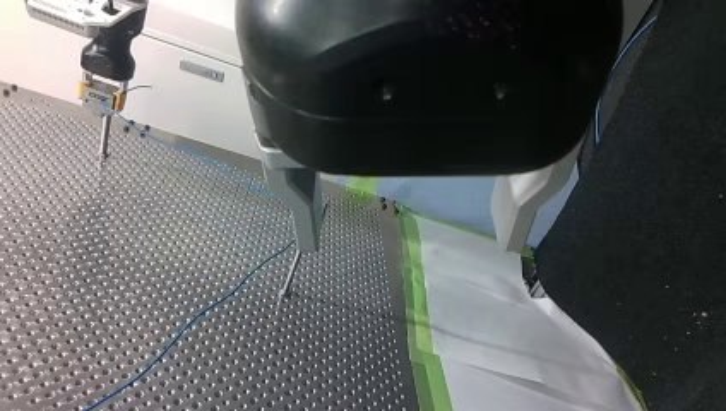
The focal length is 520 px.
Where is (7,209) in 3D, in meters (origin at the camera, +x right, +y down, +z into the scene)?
(-0.490, -0.016, 0.706)

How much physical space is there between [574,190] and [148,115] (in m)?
1.151

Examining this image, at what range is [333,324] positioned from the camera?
750mm

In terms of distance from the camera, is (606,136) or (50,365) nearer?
(50,365)

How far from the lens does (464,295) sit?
0.953 meters

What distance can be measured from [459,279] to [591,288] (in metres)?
0.263

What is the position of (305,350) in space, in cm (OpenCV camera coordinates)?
(-8.4, 17.0, 69.1)

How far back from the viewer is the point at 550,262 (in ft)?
3.692

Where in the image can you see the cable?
(184, 329)

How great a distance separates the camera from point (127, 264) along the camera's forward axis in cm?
70.3

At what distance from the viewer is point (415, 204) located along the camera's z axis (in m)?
1.307

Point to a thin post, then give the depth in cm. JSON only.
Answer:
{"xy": [291, 274], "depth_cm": 75.2}

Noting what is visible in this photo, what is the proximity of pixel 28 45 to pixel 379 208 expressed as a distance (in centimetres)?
104.0

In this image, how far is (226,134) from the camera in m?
1.520

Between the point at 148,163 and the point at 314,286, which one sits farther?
the point at 148,163

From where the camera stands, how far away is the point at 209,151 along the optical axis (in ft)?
3.414

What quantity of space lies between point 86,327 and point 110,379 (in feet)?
0.257

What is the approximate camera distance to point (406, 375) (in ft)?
2.358

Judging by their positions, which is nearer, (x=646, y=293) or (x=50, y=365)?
(x=50, y=365)
